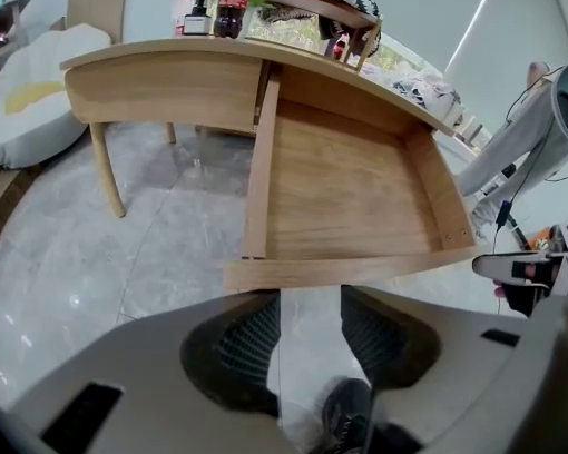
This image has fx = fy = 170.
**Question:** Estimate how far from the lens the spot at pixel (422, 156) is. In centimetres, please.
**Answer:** ~26.6 centimetres

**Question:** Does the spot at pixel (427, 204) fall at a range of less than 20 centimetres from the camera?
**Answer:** no

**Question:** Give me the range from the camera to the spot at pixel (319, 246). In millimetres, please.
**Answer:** ~193 millimetres

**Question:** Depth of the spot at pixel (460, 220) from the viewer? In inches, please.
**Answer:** ~6.9 inches

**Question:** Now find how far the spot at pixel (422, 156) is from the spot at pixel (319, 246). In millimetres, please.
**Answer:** ~315 millimetres

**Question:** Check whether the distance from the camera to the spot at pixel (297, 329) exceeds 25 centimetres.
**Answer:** yes

